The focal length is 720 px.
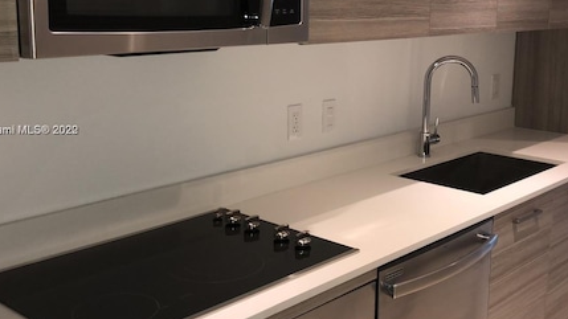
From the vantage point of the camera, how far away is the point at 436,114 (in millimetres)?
2884

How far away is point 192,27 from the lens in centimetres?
146

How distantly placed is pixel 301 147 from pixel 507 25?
87cm

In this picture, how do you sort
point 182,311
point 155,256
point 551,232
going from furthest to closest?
point 551,232 → point 155,256 → point 182,311

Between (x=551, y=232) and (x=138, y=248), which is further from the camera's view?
(x=551, y=232)

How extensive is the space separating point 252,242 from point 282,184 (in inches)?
18.2

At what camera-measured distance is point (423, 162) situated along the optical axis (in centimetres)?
261

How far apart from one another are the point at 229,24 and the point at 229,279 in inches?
21.7

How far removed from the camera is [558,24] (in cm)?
276

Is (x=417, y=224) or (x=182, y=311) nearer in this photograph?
(x=182, y=311)

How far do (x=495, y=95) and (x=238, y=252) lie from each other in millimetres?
1886

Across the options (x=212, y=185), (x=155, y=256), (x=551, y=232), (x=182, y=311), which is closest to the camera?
(x=182, y=311)

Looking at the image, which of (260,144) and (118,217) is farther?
(260,144)

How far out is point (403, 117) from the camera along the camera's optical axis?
273 cm

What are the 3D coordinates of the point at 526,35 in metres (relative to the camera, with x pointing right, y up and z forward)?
(1.11, 0.57, 3.20)

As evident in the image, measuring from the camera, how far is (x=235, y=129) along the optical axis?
2.12 m

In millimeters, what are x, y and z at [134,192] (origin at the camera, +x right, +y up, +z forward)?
(-385, -85, 1893)

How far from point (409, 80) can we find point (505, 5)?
46 cm

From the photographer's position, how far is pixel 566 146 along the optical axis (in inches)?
115

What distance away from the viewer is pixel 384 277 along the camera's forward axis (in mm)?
1717

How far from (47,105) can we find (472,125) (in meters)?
1.90

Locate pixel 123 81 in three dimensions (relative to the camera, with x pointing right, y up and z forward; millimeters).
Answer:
(-400, 196, 1825)

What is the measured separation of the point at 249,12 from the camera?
1.55 metres
